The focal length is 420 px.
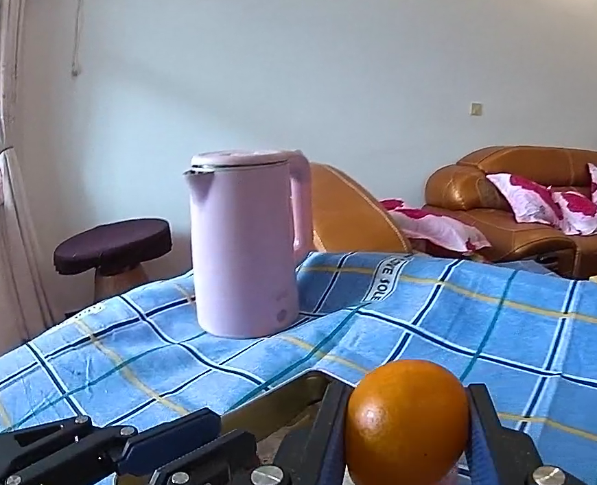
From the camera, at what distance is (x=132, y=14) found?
1967mm

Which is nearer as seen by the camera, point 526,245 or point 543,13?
point 526,245

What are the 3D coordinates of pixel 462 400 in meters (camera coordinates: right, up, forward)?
(0.040, -0.040, 0.095)

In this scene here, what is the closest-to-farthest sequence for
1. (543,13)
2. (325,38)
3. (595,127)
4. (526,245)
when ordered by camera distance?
1. (526,245)
2. (325,38)
3. (543,13)
4. (595,127)

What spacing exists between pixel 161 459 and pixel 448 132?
2.731m

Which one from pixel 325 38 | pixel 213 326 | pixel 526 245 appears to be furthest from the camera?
pixel 325 38

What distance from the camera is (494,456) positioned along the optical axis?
0.239 feet

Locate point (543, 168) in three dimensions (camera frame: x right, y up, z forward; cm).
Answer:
(162.2, 54.5, 247.3)

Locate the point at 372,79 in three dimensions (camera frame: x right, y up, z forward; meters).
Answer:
(0.403, 0.988, 2.378)

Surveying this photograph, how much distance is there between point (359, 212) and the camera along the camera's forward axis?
1.277 meters

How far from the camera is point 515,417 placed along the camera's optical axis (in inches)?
11.85

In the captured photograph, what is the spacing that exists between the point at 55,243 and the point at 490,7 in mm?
3116

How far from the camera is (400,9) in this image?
7.538 ft

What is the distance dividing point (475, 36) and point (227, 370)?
9.217 ft

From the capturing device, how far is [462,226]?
1.557m

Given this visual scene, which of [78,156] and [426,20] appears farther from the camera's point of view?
[426,20]

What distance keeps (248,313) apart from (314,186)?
3.113ft

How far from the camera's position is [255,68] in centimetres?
221.6

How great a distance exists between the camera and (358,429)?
0.313 feet

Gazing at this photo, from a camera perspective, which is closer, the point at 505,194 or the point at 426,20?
the point at 505,194

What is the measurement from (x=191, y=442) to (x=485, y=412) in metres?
0.143

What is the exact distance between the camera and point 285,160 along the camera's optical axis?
49.4 centimetres

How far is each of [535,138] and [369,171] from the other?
4.481 feet
